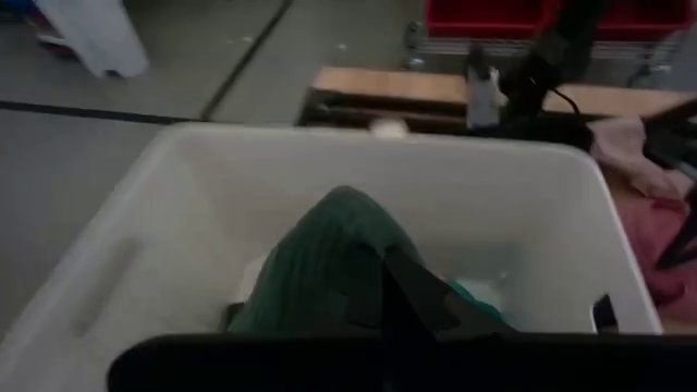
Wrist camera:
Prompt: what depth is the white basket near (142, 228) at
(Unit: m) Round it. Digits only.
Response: 0.3

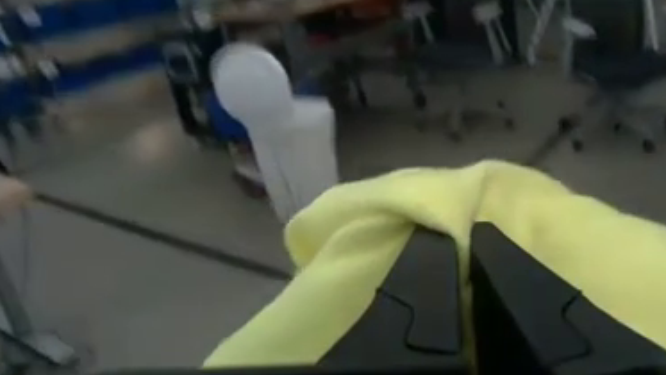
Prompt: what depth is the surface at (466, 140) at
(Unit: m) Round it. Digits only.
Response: 3.4

